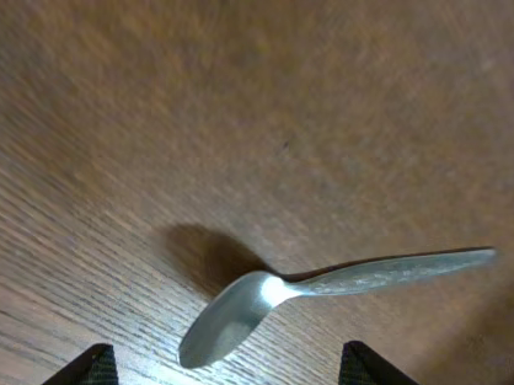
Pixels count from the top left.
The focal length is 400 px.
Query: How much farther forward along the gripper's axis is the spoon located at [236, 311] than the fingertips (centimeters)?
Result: 3.2 centimeters
